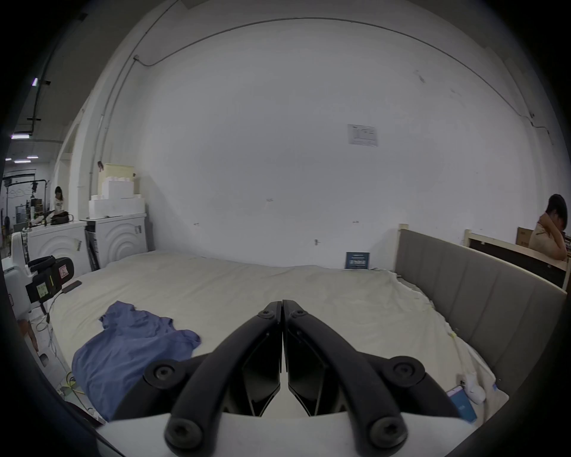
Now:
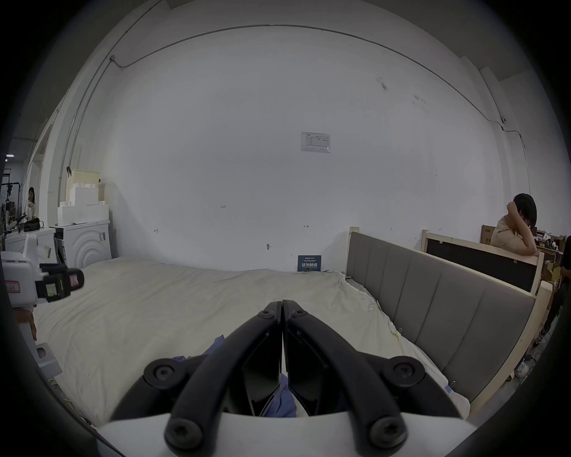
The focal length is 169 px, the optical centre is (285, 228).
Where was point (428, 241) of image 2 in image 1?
[470, 241]
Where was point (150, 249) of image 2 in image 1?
[189, 242]
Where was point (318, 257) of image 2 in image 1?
[367, 254]
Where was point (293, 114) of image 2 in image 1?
[338, 107]
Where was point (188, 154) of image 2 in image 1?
[230, 147]
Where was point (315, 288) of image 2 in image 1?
[368, 286]
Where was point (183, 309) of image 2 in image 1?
[232, 308]
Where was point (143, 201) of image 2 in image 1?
[182, 194]
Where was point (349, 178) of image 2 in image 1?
[398, 173]
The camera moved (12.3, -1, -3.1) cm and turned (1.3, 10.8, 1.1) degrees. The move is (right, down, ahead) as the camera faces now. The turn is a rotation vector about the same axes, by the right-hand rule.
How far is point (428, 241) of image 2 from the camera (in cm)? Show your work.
Match in image 1: (470, 241)
Lens distortion: too large to triangulate
Estimated depth ≈ 121.6 cm
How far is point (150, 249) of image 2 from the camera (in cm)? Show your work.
Match in image 1: (189, 242)
Lens distortion: too large to triangulate
Estimated depth ≈ 117.9 cm
